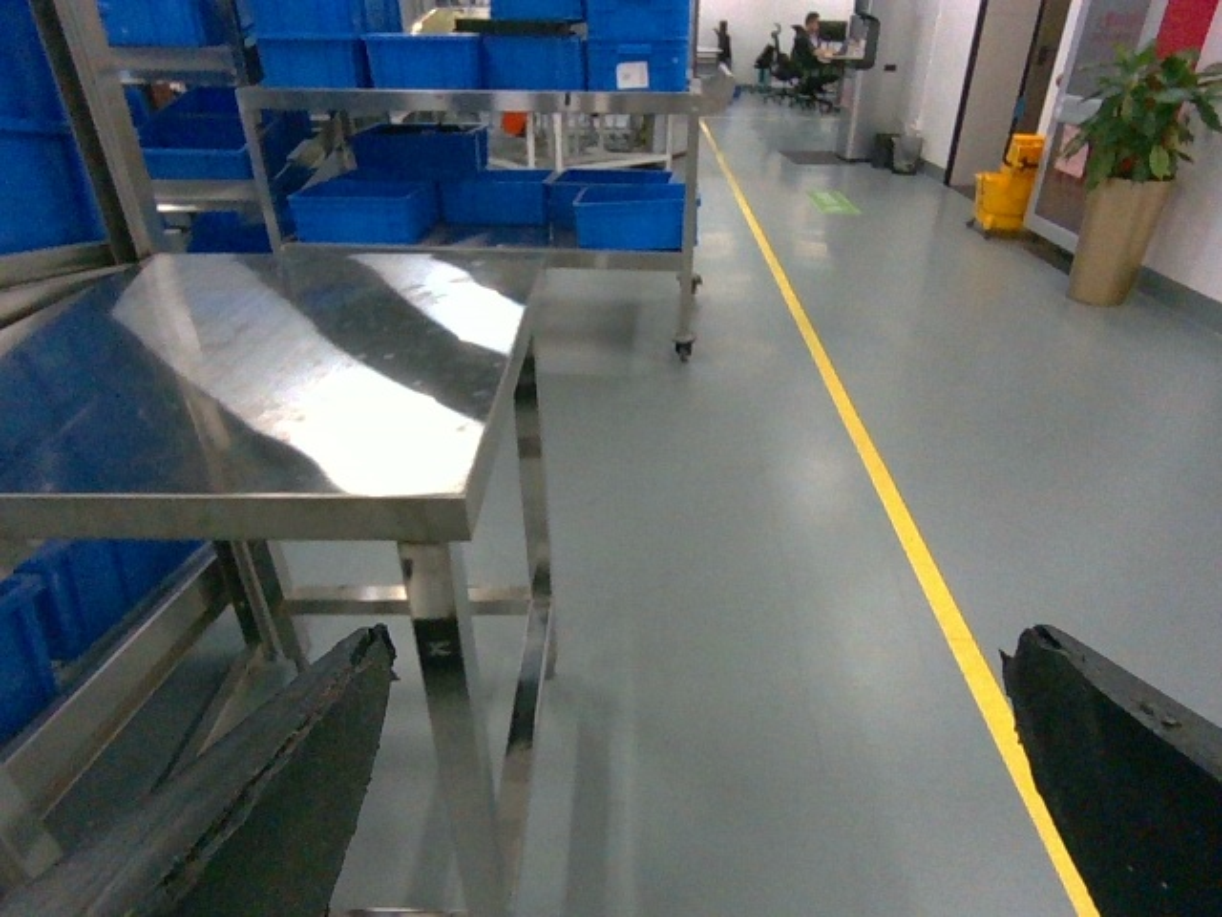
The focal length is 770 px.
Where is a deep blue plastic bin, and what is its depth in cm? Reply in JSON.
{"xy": [562, 65], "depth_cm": 245.7}
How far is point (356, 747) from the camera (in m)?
0.09
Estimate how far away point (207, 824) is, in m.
0.07
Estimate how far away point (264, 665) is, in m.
1.41
